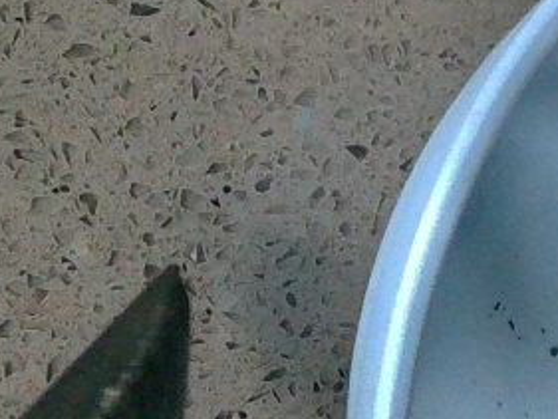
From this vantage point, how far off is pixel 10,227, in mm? 114 mm
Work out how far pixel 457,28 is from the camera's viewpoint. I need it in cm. 12.8 cm
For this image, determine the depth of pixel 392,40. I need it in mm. 126 mm
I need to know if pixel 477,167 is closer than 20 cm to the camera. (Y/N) Y
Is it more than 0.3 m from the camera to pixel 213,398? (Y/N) N
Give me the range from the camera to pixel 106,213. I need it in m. 0.117 m
